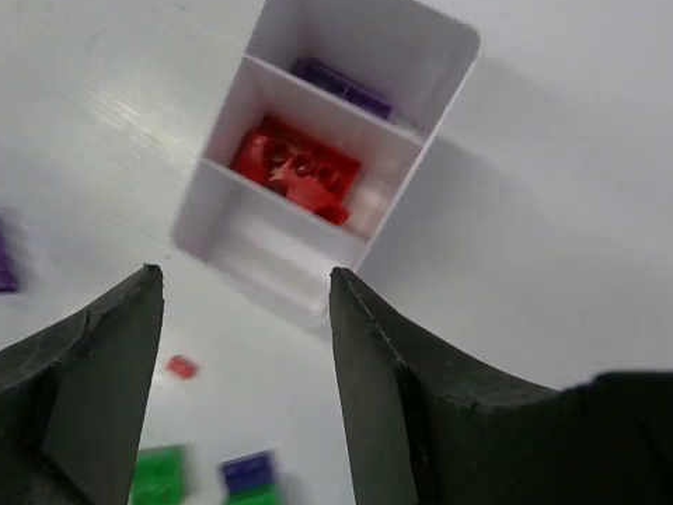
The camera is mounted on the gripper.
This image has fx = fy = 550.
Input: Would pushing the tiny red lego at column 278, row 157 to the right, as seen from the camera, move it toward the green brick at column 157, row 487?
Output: no
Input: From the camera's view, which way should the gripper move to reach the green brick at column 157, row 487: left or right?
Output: left
